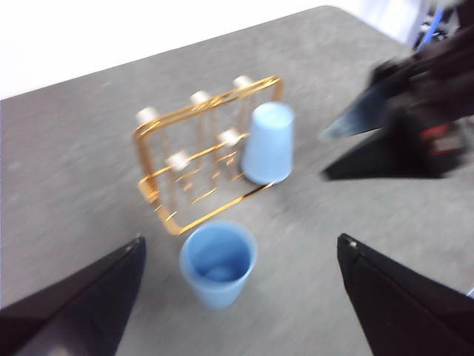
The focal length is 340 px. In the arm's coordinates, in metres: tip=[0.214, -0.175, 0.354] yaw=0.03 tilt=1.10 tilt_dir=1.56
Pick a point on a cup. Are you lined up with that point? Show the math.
Cup: at (218, 256)
Where the gripper would land if it went straight down: below the picture
Offset right in the picture ≈ -0.014 m
Offset up in the picture ≈ 0.158 m
Picture right, in the arm's axes = (cos(yaw), sin(yaw)) = (cos(0.03), sin(0.03)) = (1.000, 0.030)
Picture up, in the arm's axes = (-sin(yaw), cos(yaw)) = (-0.030, 1.000)
Move = offset right · picture right + offset up · picture up = -0.014 · (1.000, 0.030) + 0.158 · (-0.030, 1.000) = (-0.019, 0.158) m
New position = tip + move = (0.214, -0.175) + (-0.019, 0.158) = (0.195, -0.017) m
Distance to move = √((-0.019)² + 0.158²) = 0.159 m
Lined up (within 0.02 m)? 0.159 ≥ 0.02, so no
